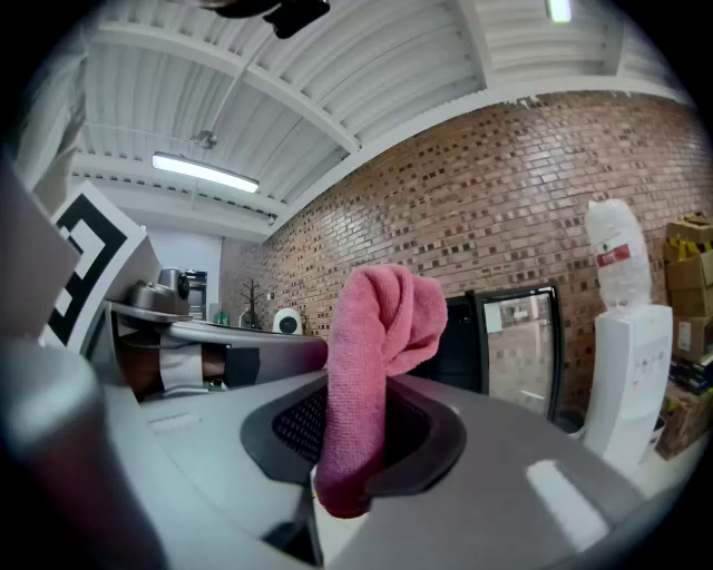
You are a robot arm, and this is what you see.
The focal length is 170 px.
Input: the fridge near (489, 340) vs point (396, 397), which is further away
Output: The fridge near (489, 340).
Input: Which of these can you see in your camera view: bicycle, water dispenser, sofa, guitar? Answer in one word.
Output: Dispenser
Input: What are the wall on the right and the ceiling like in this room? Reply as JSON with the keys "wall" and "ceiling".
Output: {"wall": "brown brick", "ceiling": "white, ribbed panels with beams"}
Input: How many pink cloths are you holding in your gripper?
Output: I am holding one pink cloth.
